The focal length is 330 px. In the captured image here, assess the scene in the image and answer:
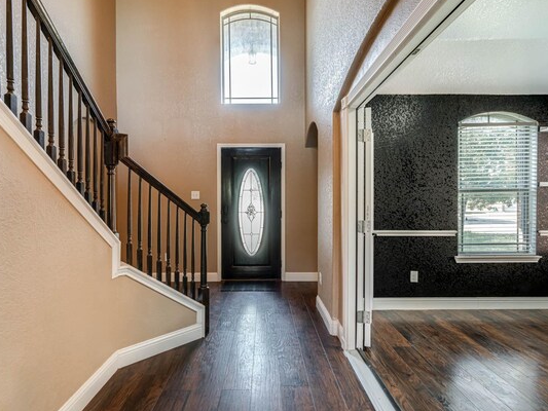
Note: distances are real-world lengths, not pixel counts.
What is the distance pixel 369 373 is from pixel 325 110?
2.39 m

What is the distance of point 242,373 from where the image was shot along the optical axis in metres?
2.33

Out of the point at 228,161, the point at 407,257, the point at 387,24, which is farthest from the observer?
the point at 228,161

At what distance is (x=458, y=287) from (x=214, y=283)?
3.13 metres

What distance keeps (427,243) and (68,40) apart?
4.72m

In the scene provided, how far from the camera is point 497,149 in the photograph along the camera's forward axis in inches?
148

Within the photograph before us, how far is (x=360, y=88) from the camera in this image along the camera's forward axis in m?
2.29

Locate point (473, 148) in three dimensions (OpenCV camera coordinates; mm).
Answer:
(2257, -647, 3774)

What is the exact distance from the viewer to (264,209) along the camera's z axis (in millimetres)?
4936

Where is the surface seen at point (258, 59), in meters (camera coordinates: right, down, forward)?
(-0.24, -2.23, 4.98)

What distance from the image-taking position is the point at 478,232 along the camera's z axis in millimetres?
3807

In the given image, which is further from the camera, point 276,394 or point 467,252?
point 467,252

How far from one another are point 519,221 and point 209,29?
15.6 feet

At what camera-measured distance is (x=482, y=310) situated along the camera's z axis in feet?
12.0

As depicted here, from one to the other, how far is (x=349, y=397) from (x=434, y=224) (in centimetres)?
239

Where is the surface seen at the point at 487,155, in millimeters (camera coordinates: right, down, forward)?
(2420, -566, 3778)

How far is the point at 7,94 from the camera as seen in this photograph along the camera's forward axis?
1429 mm

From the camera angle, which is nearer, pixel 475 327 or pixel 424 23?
pixel 424 23

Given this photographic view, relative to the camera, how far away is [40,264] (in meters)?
1.58

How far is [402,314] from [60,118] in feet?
11.8

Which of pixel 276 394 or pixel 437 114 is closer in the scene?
pixel 276 394

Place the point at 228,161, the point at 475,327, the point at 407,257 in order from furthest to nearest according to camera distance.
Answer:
the point at 228,161, the point at 407,257, the point at 475,327

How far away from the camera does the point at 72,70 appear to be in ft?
6.26
